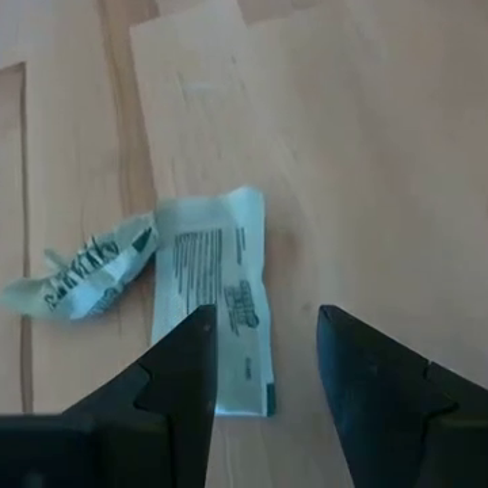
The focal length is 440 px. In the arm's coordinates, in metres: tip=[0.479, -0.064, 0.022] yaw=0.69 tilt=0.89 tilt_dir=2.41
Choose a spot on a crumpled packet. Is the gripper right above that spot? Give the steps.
Crumpled packet: at (80, 275)
Where the gripper would land: (269, 324)
Error right in the picture ~ -0.050 m
Error up in the picture ~ 0.014 m
Picture right, in the arm's axes = (cos(yaw), sin(yaw)) = (cos(0.69), sin(0.69)) = (0.771, 0.637)
Picture up, in the arm's axes = (-sin(yaw), cos(yaw)) = (-0.637, 0.771)
Move = error right * picture right + error up * picture up = -0.050 * (0.771, 0.637) + 0.014 * (-0.637, 0.771) = (-0.047, -0.021) m
Target = tip + move = (0.479, -0.064) + (-0.047, -0.021) = (0.432, -0.085) m
Length of the move = sqrt((-0.047)**2 + (-0.021)**2) = 0.051 m
Lined up (within 0.02 m)? 0.051 >= 0.02, so no
